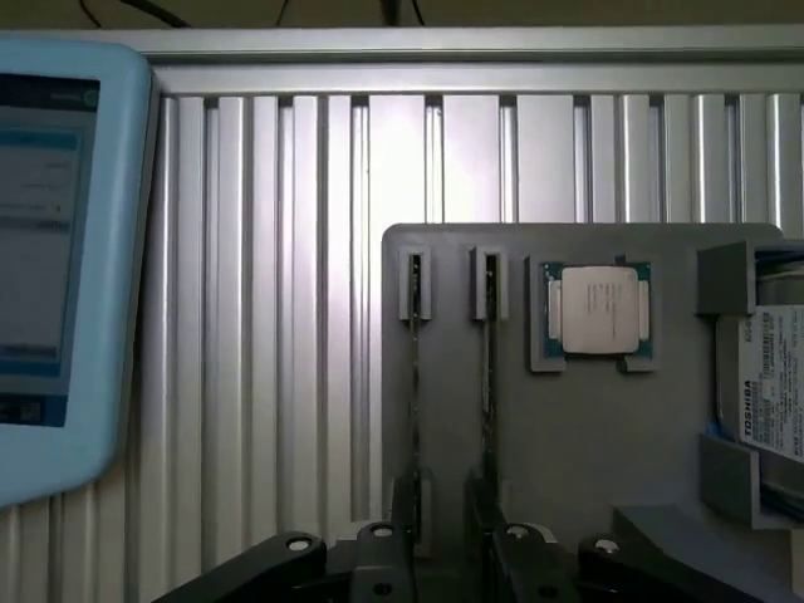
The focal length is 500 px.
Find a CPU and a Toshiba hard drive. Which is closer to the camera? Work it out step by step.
CPU: pixel (597, 310), depth ≈ 24.0 cm
Toshiba hard drive: pixel (773, 390), depth ≈ 20.6 cm
Comparison: 20.6 < 24.0
Answer: Toshiba hard drive
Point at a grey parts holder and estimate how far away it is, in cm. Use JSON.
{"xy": [565, 427], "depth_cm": 25.2}
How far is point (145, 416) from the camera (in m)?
0.261
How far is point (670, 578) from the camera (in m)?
0.087
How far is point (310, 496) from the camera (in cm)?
26.0
